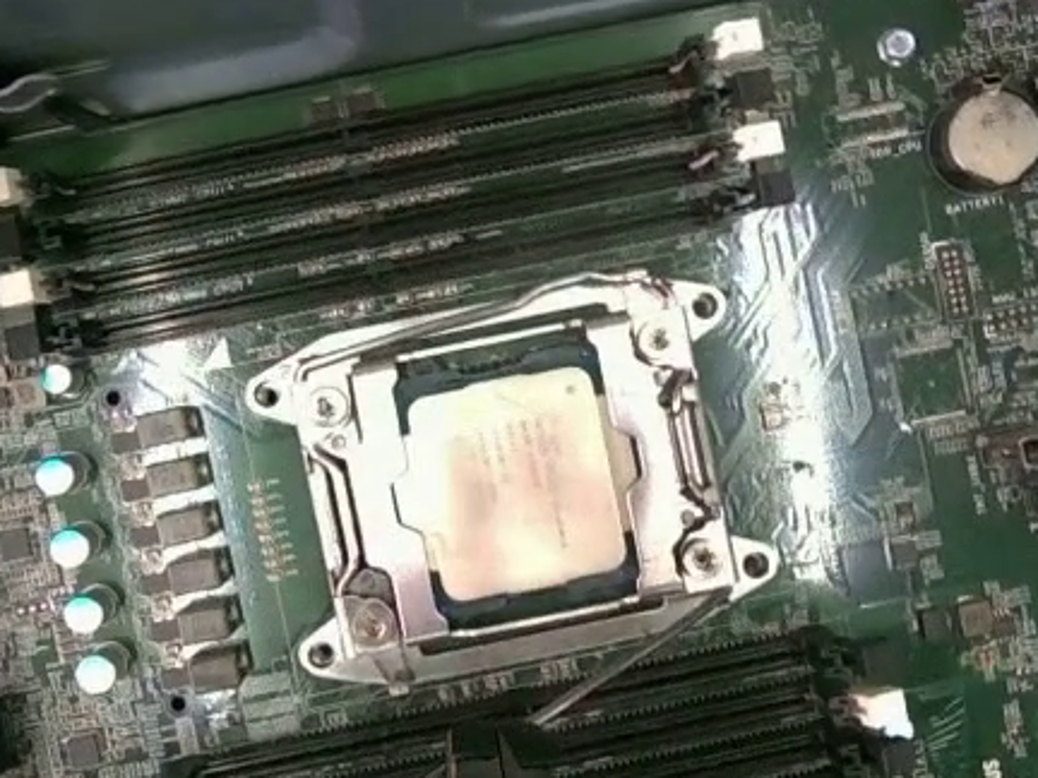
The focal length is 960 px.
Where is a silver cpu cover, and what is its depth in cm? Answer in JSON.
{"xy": [537, 488], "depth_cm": 19.4}
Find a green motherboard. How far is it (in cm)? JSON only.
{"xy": [933, 375], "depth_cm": 20.4}
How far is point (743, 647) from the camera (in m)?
0.201
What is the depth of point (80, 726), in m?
0.201
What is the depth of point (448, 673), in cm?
20.1
